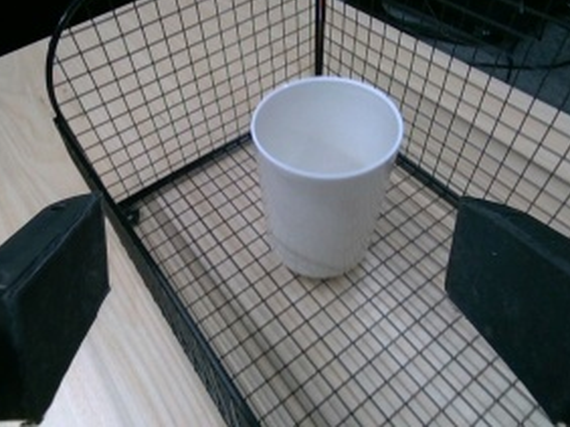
Give me the range from the camera to the cup at (328,124). Answer in inches. 10.3 in
How long is the cup at (328,124) please, in inches? 4.5 in
need width of the cup at (328,124)
Answer in inches. 2.6 in
